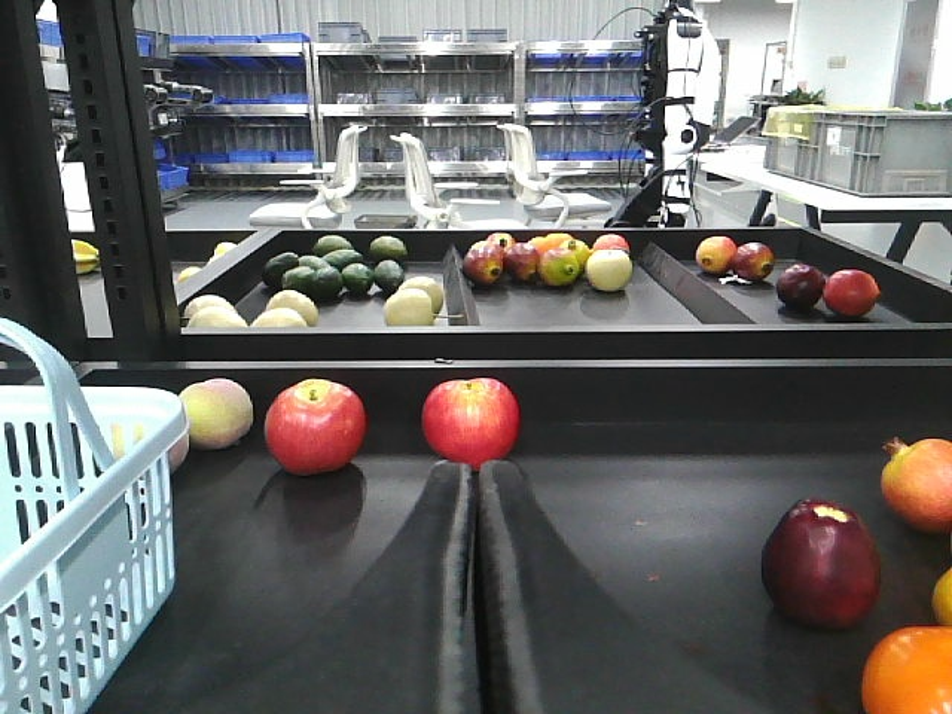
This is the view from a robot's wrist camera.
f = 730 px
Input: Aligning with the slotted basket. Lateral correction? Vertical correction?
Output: 22.2 cm to the left and 20.3 cm down should do it.
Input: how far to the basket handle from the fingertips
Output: roughly 35.1 cm
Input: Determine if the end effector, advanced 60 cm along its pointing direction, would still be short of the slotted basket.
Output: No.
